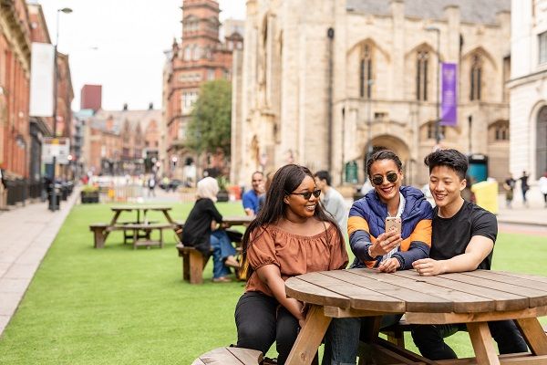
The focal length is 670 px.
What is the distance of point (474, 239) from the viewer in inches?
168

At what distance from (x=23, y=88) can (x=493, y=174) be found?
35.0 m

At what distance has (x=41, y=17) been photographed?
56156 millimetres

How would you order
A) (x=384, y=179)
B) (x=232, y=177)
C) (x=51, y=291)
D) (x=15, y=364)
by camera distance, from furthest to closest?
(x=232, y=177) → (x=51, y=291) → (x=15, y=364) → (x=384, y=179)

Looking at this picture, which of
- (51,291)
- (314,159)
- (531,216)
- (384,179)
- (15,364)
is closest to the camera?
(384,179)

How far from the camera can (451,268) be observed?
4117 mm

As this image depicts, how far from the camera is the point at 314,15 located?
52406mm

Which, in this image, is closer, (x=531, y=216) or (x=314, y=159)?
(x=531, y=216)

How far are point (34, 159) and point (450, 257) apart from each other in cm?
4596

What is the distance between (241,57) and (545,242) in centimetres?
5971

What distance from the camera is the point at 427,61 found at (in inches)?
2201

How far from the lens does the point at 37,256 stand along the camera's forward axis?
12008mm

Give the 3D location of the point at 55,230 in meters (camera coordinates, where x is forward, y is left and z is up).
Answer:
(17.86, 5.84, -1.28)

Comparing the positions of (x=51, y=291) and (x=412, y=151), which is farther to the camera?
(x=412, y=151)

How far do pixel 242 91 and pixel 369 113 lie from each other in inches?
848

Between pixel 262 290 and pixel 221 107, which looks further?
pixel 221 107

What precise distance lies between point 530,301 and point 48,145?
26511 mm

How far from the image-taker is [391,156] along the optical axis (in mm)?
4520

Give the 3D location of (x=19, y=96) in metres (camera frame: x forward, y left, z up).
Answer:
(38.38, 14.59, 4.95)

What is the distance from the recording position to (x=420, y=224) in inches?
175

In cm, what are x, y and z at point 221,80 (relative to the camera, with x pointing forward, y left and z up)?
(7788, 611, 1185)

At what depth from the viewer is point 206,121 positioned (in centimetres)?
7512

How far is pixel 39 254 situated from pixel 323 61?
1658 inches
